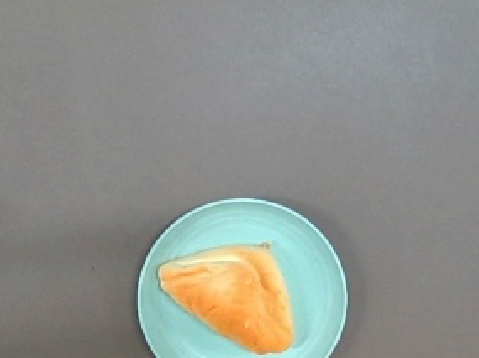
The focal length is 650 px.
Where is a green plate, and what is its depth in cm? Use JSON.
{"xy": [195, 355], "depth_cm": 64.0}
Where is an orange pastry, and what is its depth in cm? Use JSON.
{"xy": [232, 288], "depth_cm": 59.5}
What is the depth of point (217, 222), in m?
0.618
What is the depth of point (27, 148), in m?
0.614
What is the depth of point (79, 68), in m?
0.600
